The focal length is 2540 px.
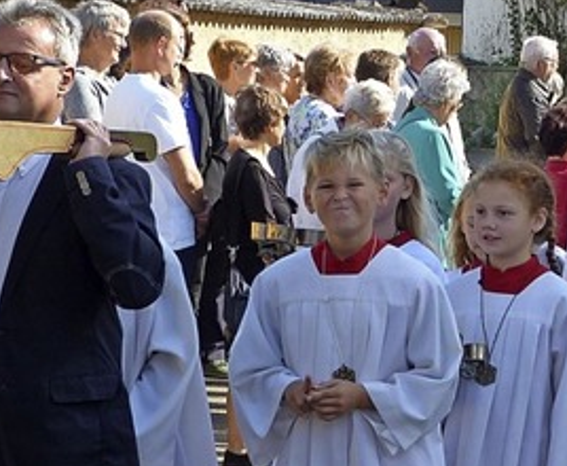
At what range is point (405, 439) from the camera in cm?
627

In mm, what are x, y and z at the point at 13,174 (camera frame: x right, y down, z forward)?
(-607, -132, 5746)

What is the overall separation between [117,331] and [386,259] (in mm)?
801

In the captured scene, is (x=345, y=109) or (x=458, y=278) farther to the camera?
(x=345, y=109)

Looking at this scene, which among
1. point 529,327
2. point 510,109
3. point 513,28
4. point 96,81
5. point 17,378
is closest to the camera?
point 17,378

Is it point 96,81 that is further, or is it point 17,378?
point 96,81

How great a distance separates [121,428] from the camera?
5.82 meters

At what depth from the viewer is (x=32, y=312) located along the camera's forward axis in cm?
566

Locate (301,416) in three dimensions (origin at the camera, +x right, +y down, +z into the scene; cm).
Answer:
(5, 46, 638)

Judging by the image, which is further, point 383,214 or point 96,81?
point 96,81

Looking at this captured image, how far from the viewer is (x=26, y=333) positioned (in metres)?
5.65

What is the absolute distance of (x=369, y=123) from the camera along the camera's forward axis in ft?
32.6

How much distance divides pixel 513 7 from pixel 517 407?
1271 inches

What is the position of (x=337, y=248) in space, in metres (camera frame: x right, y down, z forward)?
(0.14, 0.04, 6.40)

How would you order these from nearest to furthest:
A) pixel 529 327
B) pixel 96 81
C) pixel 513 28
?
pixel 529 327
pixel 96 81
pixel 513 28

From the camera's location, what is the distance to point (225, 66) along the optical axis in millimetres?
12311

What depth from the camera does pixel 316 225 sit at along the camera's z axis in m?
10.3

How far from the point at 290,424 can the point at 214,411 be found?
18.2 ft

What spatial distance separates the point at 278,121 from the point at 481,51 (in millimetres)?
29126

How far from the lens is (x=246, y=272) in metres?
11.2

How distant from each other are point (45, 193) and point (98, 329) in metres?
0.34

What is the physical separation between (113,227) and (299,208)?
518cm

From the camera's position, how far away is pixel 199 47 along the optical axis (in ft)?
52.1
